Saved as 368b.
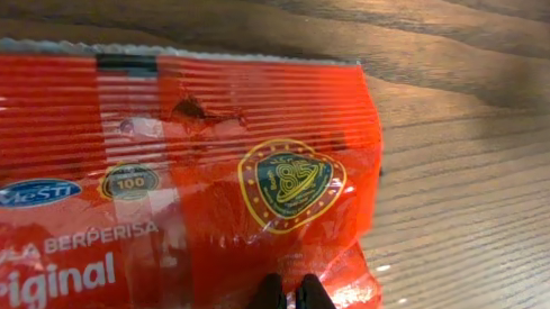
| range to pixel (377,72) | 119 millimeters |
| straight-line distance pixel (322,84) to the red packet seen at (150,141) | 49 millimeters |
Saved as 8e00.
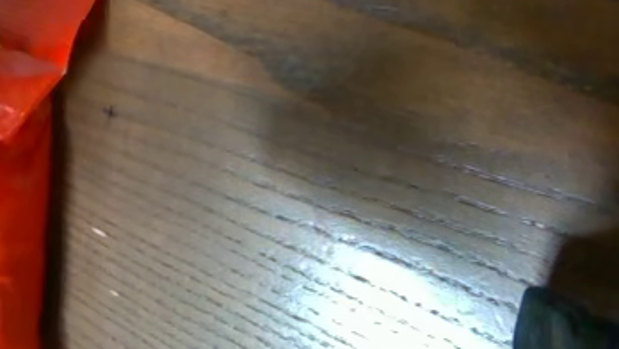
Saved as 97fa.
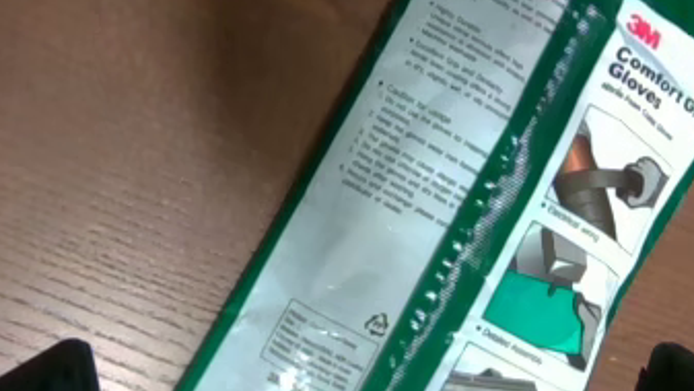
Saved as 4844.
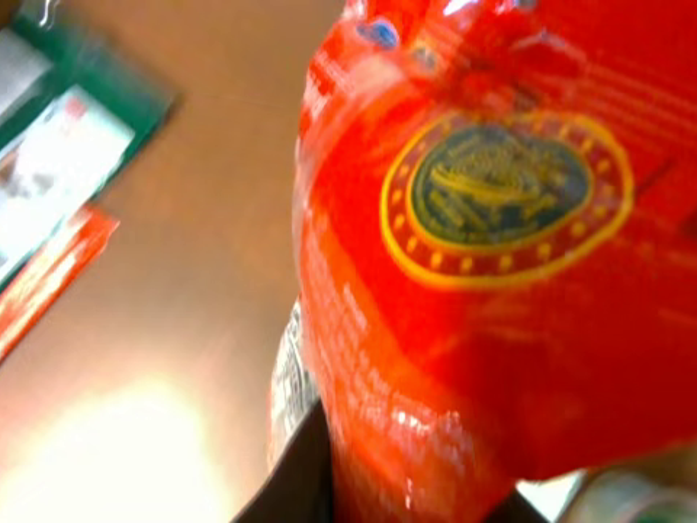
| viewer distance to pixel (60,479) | 342 millimeters |
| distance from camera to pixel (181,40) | 396 millimeters |
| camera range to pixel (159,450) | 351 millimeters |
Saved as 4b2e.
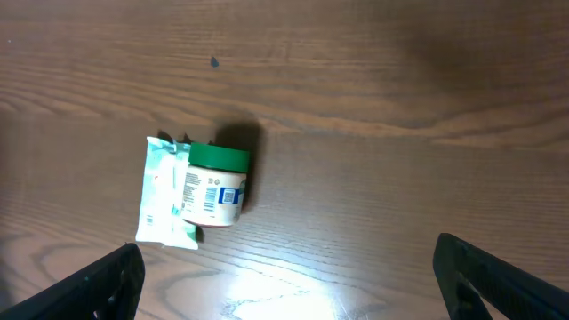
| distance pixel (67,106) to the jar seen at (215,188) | 297 millimeters |
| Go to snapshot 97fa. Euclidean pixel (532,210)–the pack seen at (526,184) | 10 millimeters |
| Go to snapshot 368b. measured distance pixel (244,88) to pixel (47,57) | 44 millimeters |
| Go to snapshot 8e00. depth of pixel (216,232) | 141 millimeters |
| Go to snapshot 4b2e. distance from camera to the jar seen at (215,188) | 293 millimeters |
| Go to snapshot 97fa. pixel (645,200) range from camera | 247 millimeters |
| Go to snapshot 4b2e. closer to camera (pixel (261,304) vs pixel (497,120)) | Pixel (497,120) |
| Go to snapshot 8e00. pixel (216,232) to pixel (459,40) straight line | 71 millimeters |
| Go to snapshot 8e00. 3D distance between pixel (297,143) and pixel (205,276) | 44 millimeters |
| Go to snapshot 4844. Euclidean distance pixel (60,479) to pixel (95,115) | 268 millimeters |
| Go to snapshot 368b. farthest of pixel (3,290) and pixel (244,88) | Pixel (244,88) |
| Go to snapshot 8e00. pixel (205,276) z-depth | 145 millimeters |
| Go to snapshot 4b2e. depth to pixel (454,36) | 307 millimeters |
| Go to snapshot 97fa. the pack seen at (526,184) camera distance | 233 millimeters |
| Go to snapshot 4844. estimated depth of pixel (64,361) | 353 millimeters |
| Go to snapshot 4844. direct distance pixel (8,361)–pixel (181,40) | 280 millimeters |
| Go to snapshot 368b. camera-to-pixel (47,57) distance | 83 millimeters |
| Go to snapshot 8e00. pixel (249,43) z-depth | 127 millimeters |
